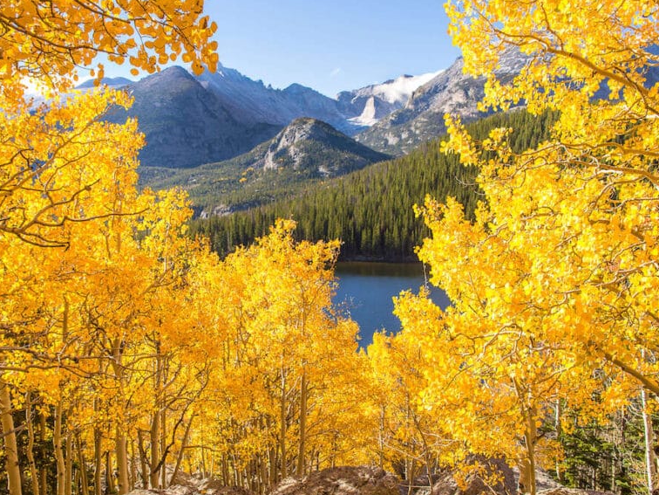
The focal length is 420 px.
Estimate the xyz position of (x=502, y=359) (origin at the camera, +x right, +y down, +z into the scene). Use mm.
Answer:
(1691, 1104, 4285)

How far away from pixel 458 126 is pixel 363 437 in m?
15.1

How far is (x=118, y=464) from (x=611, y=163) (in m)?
10.6

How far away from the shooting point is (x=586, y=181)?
165 inches

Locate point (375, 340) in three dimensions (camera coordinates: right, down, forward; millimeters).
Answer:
(2114, 4437, 20212)

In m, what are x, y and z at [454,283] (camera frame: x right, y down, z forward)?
(1.78, 0.52, 6.24)

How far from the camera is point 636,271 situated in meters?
3.94

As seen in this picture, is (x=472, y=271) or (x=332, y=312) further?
(x=332, y=312)

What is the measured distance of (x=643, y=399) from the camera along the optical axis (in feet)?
36.4

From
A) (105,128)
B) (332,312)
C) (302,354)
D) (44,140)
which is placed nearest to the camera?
(44,140)

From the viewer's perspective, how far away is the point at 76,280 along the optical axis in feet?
22.3

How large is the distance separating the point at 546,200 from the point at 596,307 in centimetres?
104

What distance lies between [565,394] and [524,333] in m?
3.42

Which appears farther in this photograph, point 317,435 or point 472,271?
point 317,435

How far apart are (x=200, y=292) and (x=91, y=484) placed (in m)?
9.54

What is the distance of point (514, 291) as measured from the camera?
357 centimetres

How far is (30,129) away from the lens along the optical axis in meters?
4.90

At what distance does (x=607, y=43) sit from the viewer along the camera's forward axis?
4676 mm

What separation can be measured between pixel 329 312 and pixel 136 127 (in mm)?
9510

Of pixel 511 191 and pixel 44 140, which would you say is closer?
pixel 44 140

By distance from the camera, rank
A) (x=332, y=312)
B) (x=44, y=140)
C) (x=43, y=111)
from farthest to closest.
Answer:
(x=332, y=312) > (x=43, y=111) > (x=44, y=140)

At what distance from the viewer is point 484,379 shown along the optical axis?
575 centimetres

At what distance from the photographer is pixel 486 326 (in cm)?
583
